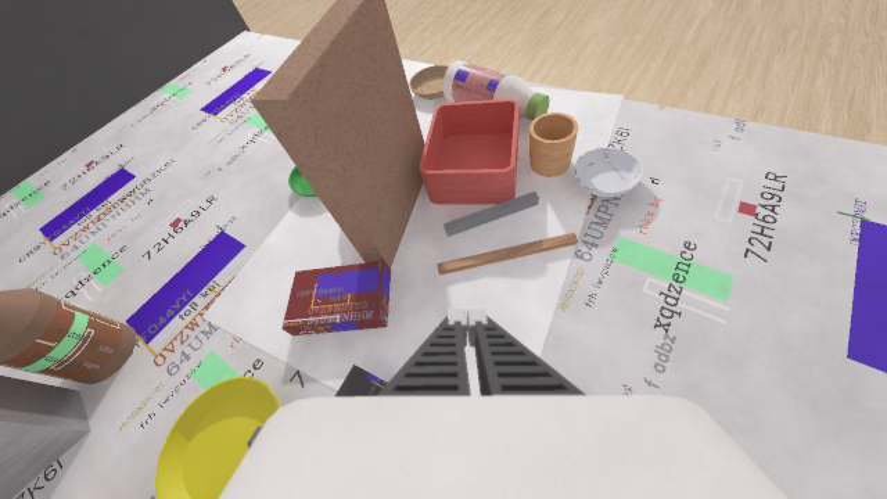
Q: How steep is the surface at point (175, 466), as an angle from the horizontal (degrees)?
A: 50°.
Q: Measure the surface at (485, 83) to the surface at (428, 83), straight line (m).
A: 0.129 m.
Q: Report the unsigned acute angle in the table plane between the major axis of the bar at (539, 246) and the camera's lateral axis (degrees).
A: 9°.
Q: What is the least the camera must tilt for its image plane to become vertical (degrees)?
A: 55°.
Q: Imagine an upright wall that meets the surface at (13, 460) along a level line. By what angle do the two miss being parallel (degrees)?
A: 0°.
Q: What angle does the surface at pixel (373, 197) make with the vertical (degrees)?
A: 0°.
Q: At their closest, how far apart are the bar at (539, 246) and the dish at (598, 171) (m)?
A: 0.048 m.
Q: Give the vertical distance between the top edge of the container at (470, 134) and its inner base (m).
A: 0.043 m.
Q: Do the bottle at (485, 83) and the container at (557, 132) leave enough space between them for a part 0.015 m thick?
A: Yes.
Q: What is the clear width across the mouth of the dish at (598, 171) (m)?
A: 0.059 m.
